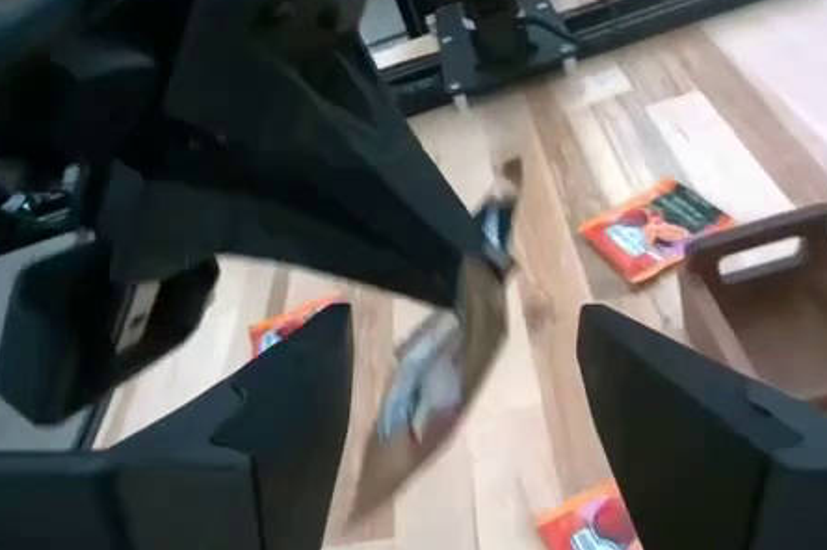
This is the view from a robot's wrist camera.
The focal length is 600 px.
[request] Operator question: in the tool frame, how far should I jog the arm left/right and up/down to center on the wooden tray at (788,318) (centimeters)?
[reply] It's 18.4 centimetres to the right and 9.8 centimetres down.
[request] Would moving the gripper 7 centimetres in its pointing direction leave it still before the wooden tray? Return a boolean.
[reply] True
